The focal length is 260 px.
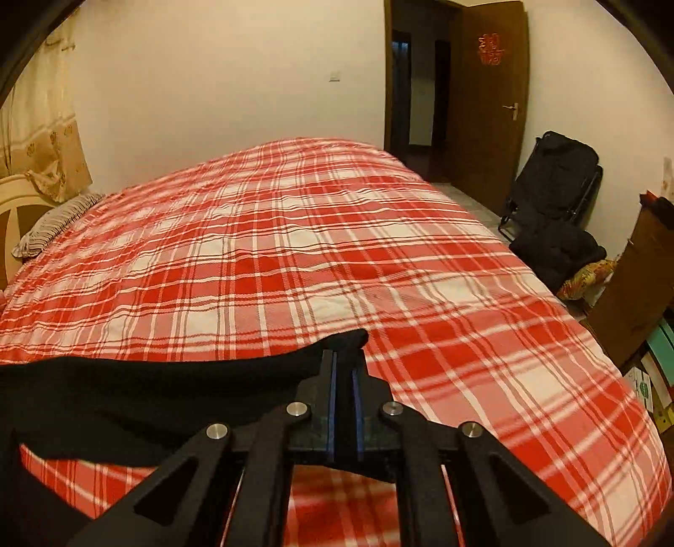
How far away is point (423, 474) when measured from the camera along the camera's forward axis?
0.05 meters

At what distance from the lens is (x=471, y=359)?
225 millimetres

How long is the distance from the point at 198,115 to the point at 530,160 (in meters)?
2.53

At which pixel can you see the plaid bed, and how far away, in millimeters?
[295, 252], 397 millimeters

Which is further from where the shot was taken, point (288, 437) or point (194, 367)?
point (194, 367)

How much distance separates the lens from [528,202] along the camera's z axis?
53.28 inches

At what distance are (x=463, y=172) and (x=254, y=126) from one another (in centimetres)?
196.8

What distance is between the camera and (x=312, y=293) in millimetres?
327

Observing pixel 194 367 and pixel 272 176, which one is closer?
pixel 194 367

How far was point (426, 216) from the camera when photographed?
0.48 m

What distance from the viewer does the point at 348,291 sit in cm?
32.5

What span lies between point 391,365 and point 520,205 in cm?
185.1

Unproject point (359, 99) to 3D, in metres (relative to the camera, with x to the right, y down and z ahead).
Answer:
(0.161, -1.565, 1.715)

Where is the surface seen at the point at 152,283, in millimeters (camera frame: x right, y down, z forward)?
(-310, -10, 349)

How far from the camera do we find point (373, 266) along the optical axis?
1.189ft

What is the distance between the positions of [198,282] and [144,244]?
272 mm

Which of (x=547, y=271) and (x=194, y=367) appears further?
(x=547, y=271)

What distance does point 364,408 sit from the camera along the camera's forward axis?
81mm
